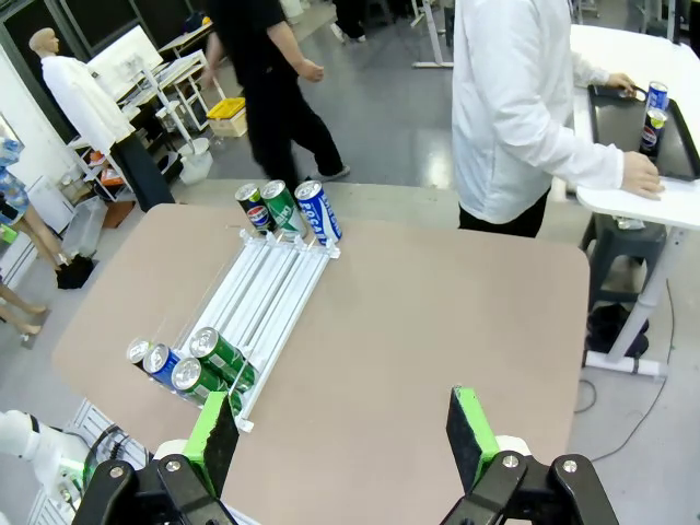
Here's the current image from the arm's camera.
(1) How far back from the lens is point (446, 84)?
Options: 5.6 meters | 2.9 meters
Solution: 2.9 meters
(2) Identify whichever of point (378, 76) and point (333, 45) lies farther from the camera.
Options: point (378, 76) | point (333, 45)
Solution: point (333, 45)
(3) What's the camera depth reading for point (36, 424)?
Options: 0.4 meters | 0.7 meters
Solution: 0.7 meters
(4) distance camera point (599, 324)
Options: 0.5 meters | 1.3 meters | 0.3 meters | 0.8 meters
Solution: 1.3 meters
